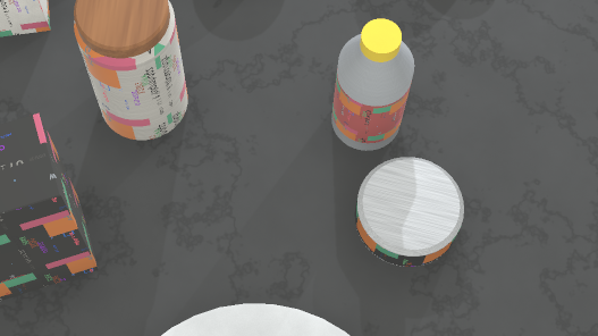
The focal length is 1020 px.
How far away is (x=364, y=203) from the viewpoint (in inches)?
31.95

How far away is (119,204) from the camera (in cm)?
84.4

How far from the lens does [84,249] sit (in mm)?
770

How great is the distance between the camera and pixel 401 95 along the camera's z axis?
79.3cm

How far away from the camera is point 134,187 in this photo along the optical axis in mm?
850

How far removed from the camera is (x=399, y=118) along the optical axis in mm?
842

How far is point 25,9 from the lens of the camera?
872 mm

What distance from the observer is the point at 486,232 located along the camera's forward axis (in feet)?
2.762

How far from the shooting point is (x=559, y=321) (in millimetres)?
813
